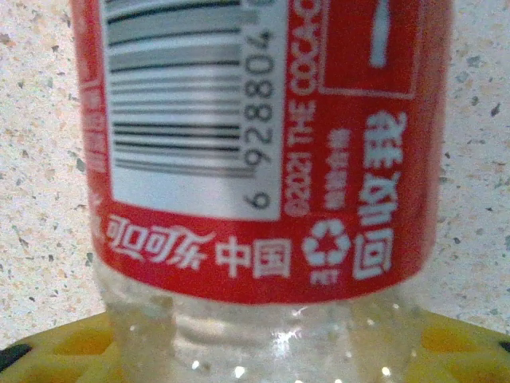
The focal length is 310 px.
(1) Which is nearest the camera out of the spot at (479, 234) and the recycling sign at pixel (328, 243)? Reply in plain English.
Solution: That's the recycling sign at pixel (328, 243).
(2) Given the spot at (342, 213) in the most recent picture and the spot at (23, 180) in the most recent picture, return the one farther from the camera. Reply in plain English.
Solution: The spot at (23, 180) in the most recent picture, by depth.
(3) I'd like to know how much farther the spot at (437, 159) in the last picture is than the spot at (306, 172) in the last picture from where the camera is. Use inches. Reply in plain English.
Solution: The spot at (437, 159) in the last picture is farther by 1.1 inches.
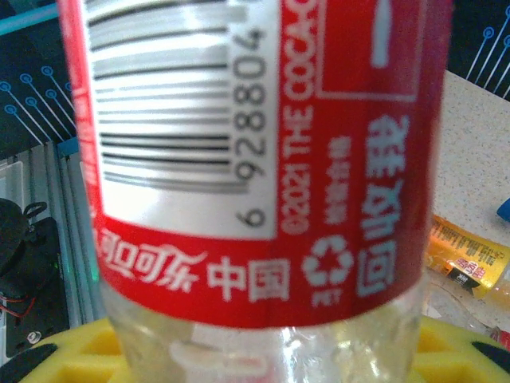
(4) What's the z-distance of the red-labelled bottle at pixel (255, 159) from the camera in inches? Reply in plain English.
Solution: It's 2.1 inches away.
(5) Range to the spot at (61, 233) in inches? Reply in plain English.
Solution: The spot at (61, 233) sits about 18.9 inches away.
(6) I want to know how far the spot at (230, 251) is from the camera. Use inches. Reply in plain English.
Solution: 2.2 inches or so.
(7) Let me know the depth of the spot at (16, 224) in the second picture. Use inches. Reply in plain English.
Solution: 13.9 inches from the camera.
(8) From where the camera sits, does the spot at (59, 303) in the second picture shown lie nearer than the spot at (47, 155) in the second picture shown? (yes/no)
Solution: yes
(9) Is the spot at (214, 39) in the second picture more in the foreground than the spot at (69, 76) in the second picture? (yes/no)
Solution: yes
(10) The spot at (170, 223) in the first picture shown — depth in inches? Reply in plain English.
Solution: 2.4 inches from the camera.
